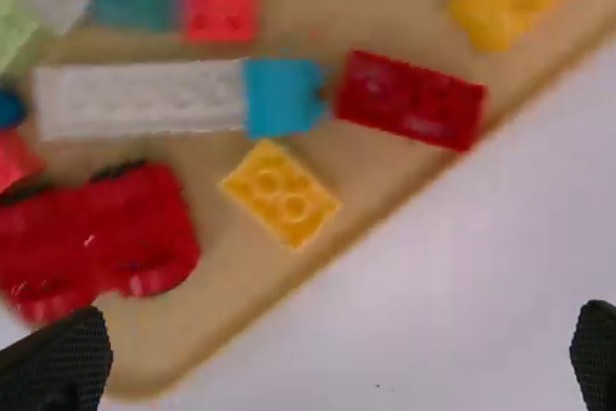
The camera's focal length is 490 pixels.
### Planning a pinch grasp on the yellow block at (270,184): how wide is it (centimeters)?
Around 3.3 centimetres.

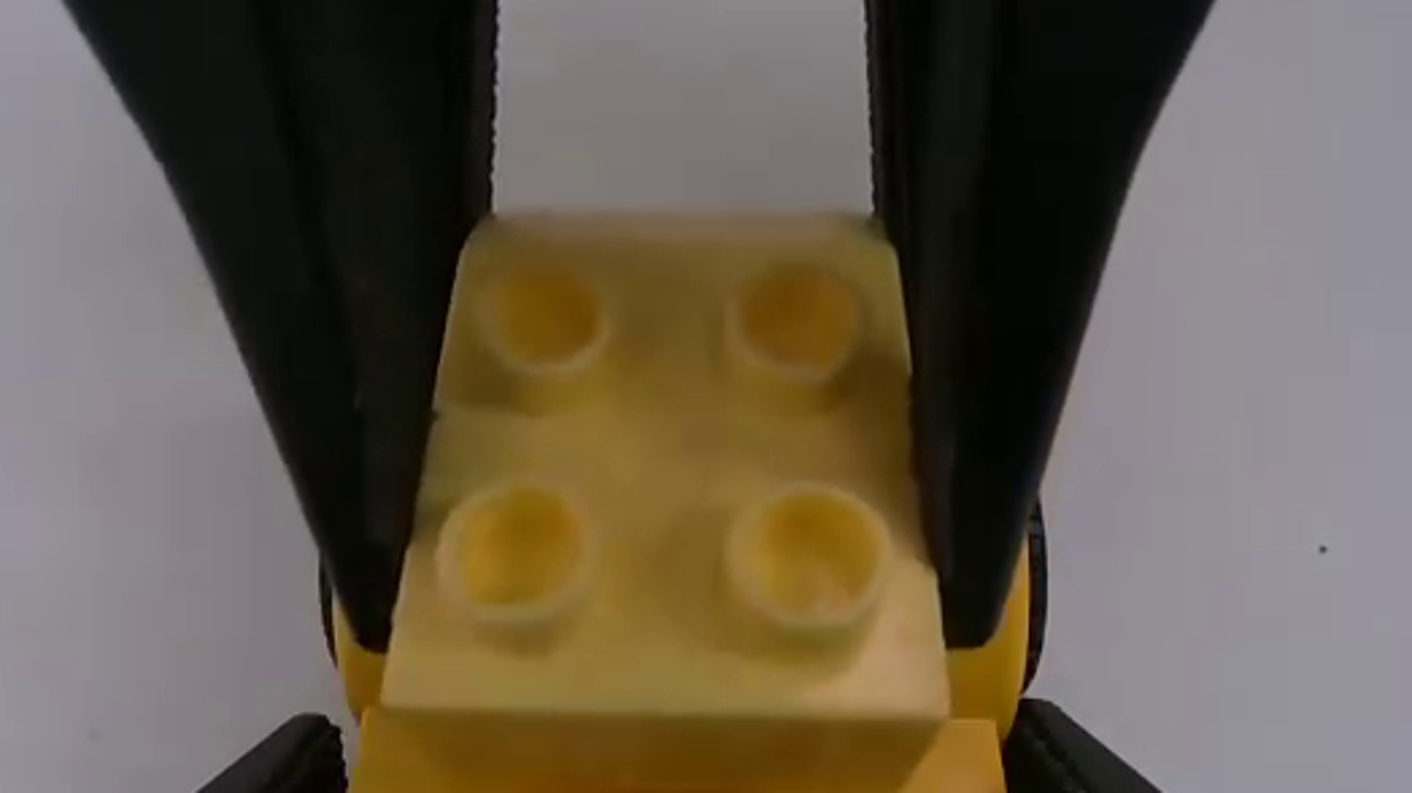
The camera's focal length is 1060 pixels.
### Planning a pinch grasp on the light yellow block at (649,376): how wide is it (centimeters)?
Around 3.4 centimetres.

